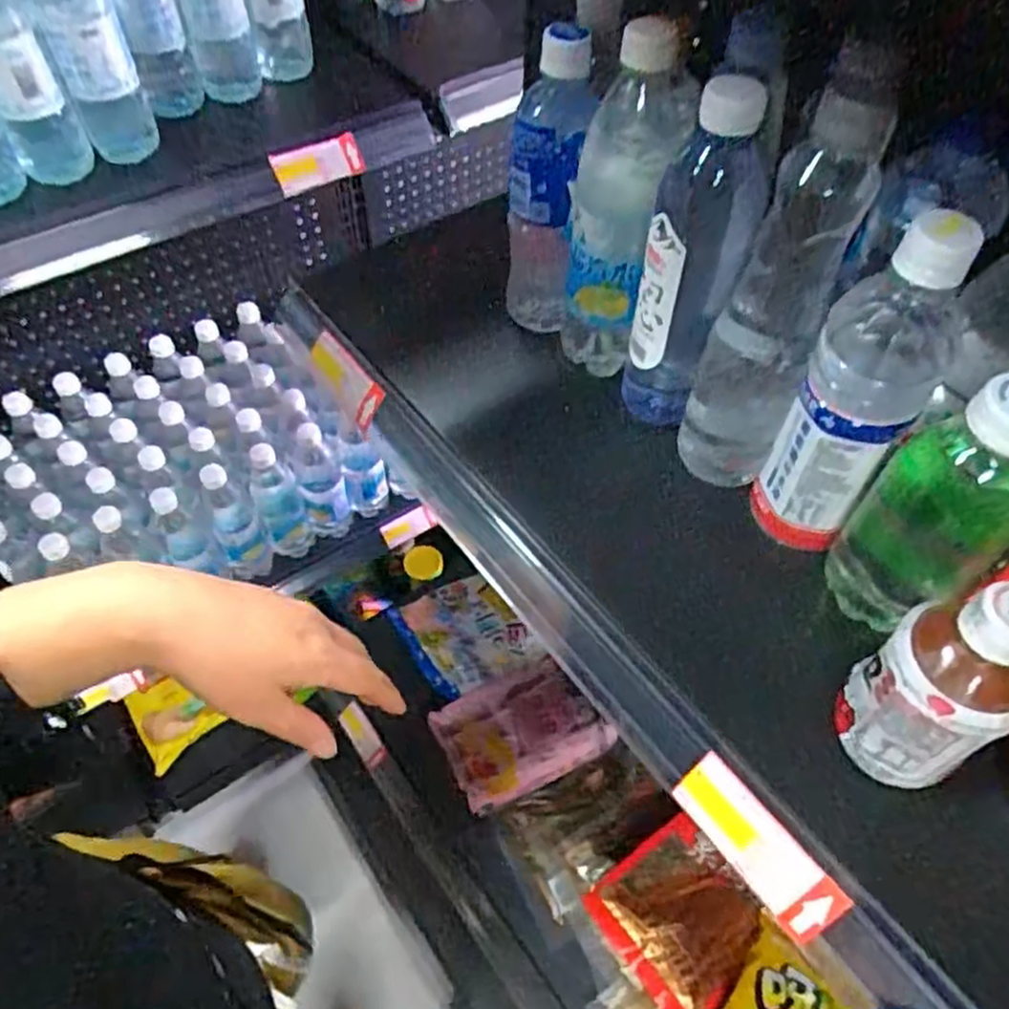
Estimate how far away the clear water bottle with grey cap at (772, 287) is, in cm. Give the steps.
Edges: (858, 102), (706, 482)
True span ≈ 23.5 cm
Apparent span = √((858 − 706)² + (482 − 102)²) = 409 px
Focal length ≈ 750 px
Distance from the camera = focal length × true span ÷ apparent span = 750 × 23.5 ÷ 409 = 43.1 cm
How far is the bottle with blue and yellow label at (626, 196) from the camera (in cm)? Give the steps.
Edges: (674, 21), (573, 363)
True span ≈ 23.6 cm
Apparent span = √((674 − 573)² + (363 − 21)²) = 357 px
Distance from the camera = focal length × true span ÷ apparent span = 750 × 23.6 ÷ 357 = 49.6 cm
